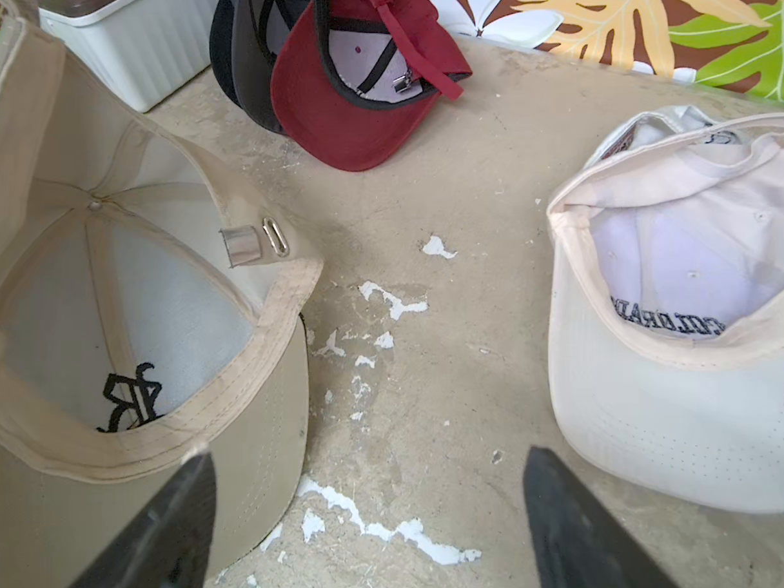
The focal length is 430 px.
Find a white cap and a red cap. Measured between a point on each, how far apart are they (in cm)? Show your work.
White cap: at (725, 233), depth ≈ 34.3 cm
Red cap: at (367, 61), depth ≈ 56.9 cm
Gap across the image ≈ 35.1 cm
Depth gap = 56.9 - 34.3 = 22.6 cm
Distance = sqrt(gap across the image^2 + depth gap^2) = sqrt(35.1^2 + 22.6^2) = 41.7 cm
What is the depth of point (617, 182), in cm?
33.6
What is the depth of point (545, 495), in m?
0.085
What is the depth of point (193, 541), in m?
0.084
